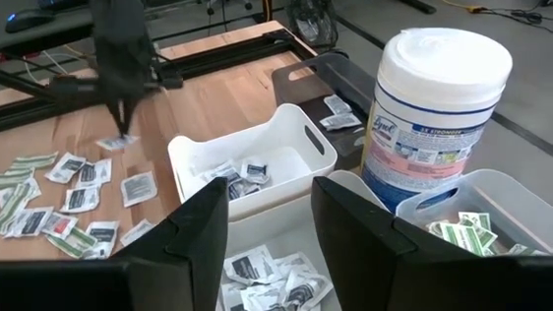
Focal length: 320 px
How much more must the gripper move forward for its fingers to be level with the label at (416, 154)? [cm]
18.8 centimetres
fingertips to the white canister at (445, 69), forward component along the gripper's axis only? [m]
0.174 metres
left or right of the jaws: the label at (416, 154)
right
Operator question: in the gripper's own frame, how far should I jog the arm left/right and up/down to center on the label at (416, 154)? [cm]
right by 15.8 centimetres / down by 7.2 centimetres
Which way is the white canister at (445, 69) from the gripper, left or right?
right
